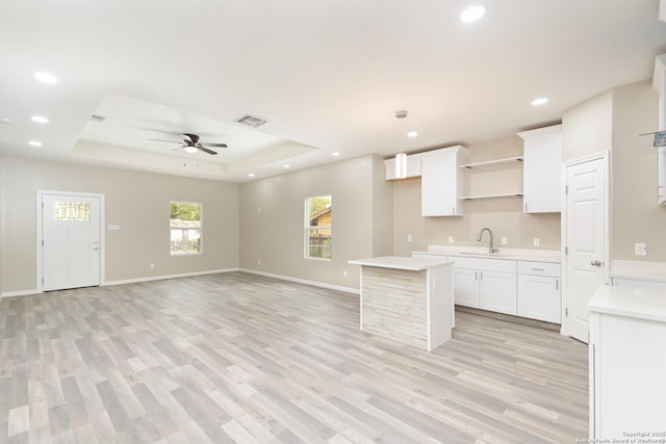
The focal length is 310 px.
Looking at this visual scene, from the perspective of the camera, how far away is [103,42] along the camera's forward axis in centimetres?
232

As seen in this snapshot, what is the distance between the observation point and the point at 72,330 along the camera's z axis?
387 cm

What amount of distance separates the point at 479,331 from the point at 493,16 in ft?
10.9

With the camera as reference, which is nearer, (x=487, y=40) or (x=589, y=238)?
(x=487, y=40)

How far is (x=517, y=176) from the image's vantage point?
4707mm

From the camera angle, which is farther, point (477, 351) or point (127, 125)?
point (127, 125)

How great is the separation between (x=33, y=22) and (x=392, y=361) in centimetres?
387

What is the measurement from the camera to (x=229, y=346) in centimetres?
335

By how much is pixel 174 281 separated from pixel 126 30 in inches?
249

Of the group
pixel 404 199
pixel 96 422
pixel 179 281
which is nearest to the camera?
pixel 96 422

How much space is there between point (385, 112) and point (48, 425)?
4.09 meters

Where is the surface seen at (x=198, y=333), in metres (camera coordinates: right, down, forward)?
(-1.65, 1.37, 3.77)

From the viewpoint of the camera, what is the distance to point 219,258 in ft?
28.9

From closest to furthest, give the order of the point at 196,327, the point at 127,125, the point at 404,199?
the point at 196,327 < the point at 127,125 < the point at 404,199

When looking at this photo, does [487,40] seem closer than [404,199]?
Yes

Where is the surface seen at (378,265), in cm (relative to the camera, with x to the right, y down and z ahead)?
(52, 51, 356)

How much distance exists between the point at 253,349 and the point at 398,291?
5.58 ft

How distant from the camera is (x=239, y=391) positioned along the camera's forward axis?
244 cm

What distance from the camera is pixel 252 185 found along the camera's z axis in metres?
8.77

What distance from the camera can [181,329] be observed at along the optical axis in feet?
12.8

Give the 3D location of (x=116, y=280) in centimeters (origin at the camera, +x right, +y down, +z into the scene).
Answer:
(-491, 132, 695)

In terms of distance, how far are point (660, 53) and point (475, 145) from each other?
269cm

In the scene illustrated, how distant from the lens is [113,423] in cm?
204
